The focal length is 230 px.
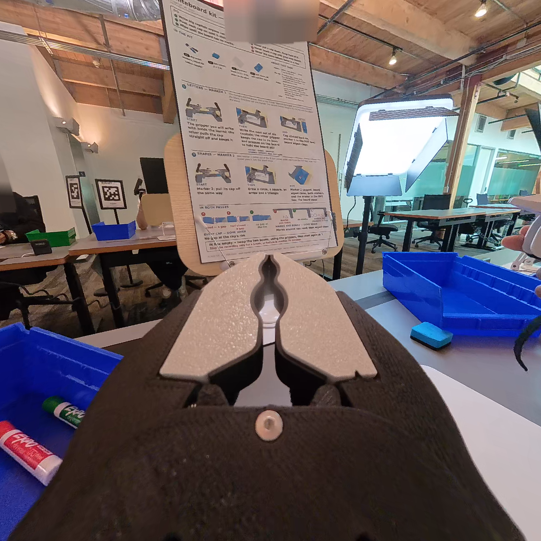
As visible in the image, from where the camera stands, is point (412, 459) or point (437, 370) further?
point (437, 370)

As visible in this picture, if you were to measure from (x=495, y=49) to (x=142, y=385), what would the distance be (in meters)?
6.574

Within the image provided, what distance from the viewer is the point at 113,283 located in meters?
1.704

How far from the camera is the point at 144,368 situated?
6.5 cm

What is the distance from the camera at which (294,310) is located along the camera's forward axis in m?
0.086

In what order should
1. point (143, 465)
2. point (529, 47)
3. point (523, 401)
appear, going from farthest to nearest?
point (529, 47), point (523, 401), point (143, 465)

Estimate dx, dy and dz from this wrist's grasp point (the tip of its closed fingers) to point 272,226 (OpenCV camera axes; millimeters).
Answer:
(4, -74, 278)

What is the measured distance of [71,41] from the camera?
328.1 cm

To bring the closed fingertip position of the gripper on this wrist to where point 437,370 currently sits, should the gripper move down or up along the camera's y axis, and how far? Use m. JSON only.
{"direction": "down", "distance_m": 0.165}

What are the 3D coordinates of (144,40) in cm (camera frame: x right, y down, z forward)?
(-189.9, -347.3, 342.6)

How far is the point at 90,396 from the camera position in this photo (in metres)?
0.275

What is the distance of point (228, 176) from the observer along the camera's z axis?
1.282ft

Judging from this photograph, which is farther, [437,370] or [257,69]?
[257,69]

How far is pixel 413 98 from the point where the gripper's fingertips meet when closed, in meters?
0.644

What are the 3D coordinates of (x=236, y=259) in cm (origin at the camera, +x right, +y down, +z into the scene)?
(-5.7, -1.8, 38.2)

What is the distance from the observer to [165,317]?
8.2 centimetres

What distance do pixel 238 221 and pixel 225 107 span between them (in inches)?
7.83

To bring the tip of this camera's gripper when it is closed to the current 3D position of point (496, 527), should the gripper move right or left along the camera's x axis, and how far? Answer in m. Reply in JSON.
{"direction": "right", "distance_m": 0.041}

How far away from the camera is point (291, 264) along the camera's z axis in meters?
0.114

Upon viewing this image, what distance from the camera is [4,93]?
2.949m

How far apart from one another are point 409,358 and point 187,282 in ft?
8.220

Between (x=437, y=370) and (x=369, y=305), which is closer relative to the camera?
(x=437, y=370)

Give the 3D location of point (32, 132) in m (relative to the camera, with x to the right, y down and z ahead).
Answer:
(-3.308, -1.917, 3.155)

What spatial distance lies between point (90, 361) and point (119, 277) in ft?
10.559

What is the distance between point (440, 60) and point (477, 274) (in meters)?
6.119

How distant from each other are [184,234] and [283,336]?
1.071 feet

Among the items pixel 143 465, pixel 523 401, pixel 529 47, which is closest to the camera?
pixel 143 465
